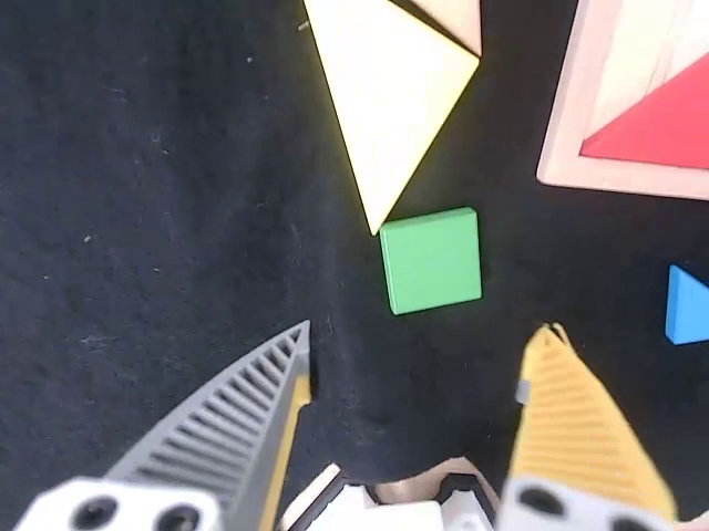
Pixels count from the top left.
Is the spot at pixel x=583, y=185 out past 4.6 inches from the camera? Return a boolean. true
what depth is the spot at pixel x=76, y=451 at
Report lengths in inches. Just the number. 9.4
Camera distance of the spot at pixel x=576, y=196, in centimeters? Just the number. 18.4
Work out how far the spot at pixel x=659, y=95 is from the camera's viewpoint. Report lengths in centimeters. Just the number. 16.6
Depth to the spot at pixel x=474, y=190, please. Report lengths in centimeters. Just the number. 18.3
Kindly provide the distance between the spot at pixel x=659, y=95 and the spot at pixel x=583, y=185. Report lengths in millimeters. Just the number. 36
